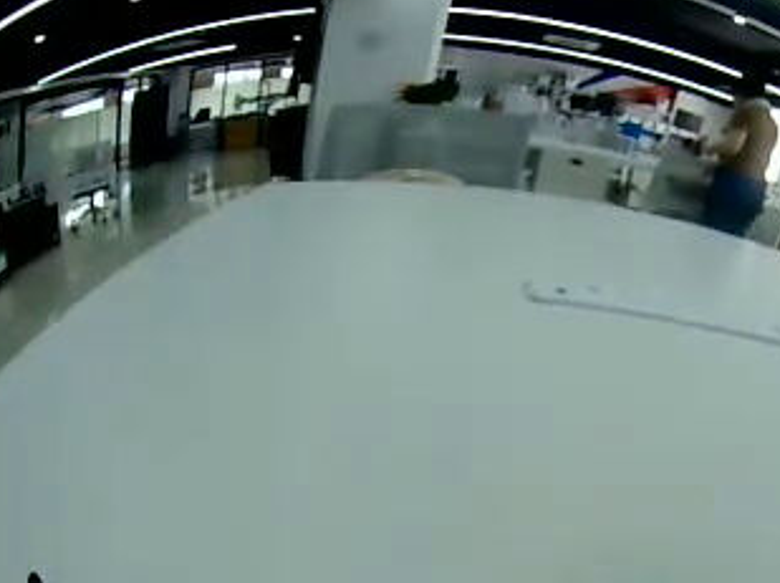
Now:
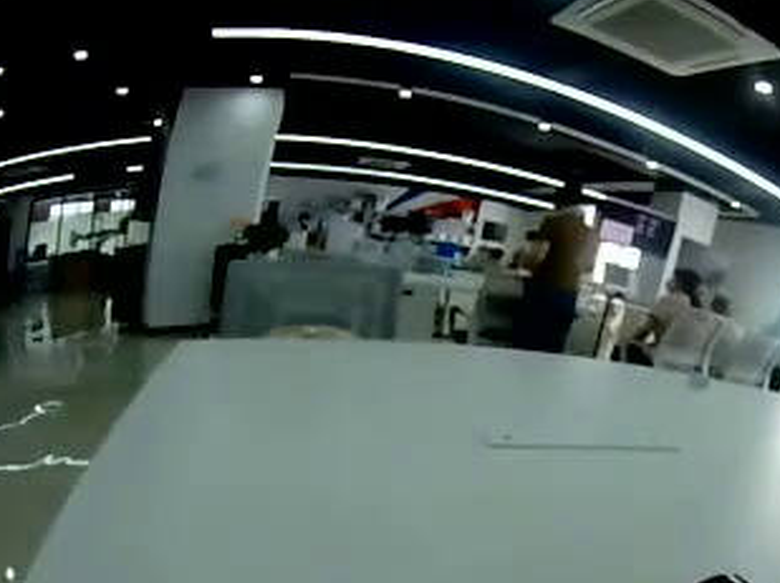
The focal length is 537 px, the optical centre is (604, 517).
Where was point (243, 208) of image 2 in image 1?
[413, 73]
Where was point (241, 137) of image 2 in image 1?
[408, 8]
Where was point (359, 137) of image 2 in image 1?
[542, 14]
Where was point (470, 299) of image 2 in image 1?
[646, 177]
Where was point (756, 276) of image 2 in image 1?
out of view
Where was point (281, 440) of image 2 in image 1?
[269, 275]
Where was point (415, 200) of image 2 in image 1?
[607, 82]
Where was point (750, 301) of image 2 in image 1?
out of view
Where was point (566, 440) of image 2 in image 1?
[655, 307]
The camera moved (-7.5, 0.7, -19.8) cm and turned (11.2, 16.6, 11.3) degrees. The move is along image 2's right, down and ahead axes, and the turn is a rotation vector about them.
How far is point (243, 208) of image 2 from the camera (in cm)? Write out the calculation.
In image 1: (413, 73)
Lens distortion: too large to triangulate
Estimated depth ≈ 364.1 cm
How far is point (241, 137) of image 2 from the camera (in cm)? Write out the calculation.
In image 1: (408, 8)
Lens distortion: too large to triangulate
Estimated depth ≈ 321.7 cm
